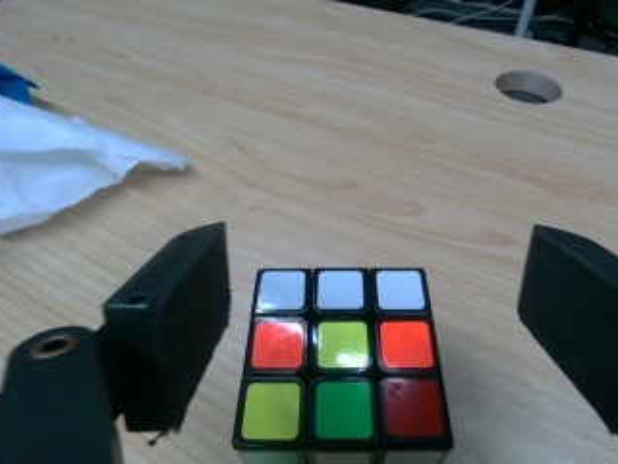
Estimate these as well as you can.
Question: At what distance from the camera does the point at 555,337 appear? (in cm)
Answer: 8.1 centimetres

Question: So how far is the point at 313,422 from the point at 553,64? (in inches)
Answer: 14.0 inches

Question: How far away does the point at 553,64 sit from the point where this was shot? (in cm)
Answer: 33.2 centimetres

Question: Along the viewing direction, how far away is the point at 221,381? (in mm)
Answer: 172 millimetres

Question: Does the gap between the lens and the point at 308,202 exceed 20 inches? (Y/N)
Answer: N

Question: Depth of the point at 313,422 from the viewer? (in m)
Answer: 0.105 metres

